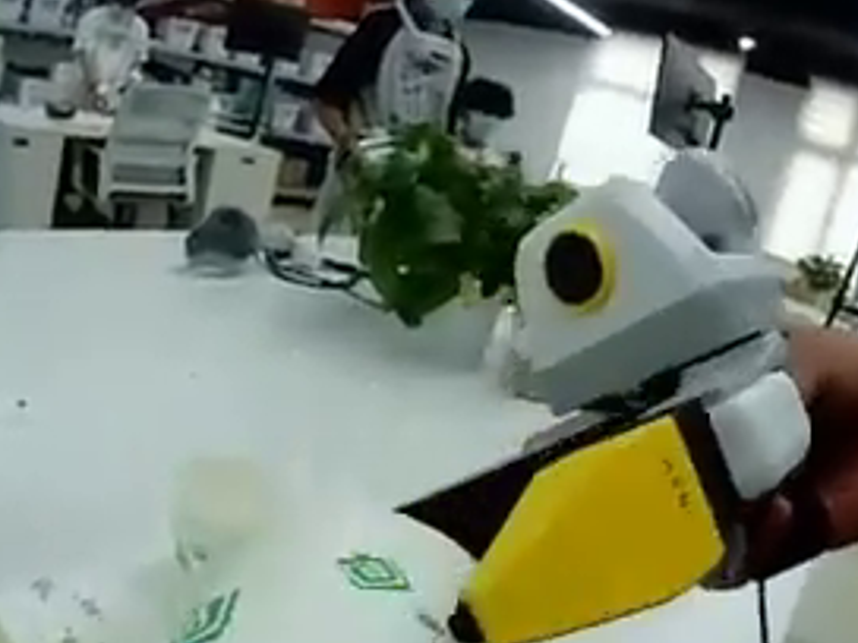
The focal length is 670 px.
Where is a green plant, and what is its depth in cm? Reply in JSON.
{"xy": [440, 212], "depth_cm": 81.4}
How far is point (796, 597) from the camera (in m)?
0.58
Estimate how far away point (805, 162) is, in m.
5.01
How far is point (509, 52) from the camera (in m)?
6.27
